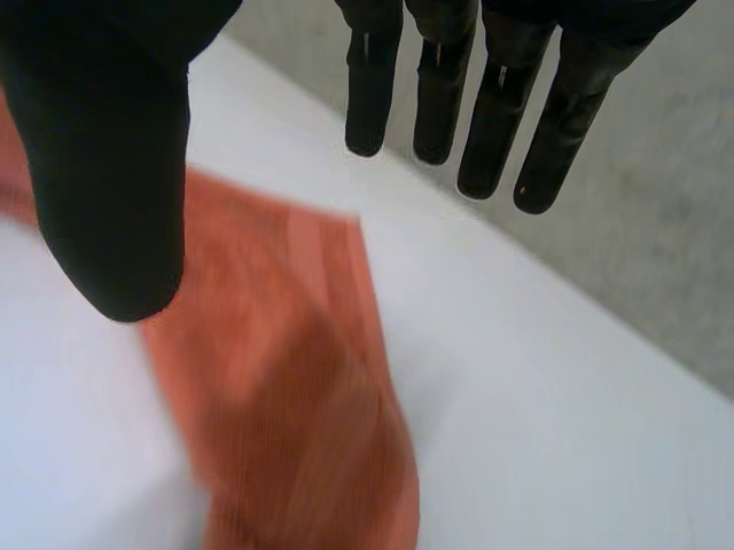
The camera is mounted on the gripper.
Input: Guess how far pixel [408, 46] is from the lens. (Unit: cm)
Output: 68.4 centimetres
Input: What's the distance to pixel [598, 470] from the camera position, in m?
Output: 0.358 metres
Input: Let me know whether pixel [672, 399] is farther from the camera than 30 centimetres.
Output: yes
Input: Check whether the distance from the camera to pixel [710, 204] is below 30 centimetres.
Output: no
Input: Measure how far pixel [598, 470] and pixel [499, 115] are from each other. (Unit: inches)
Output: 13.2 inches
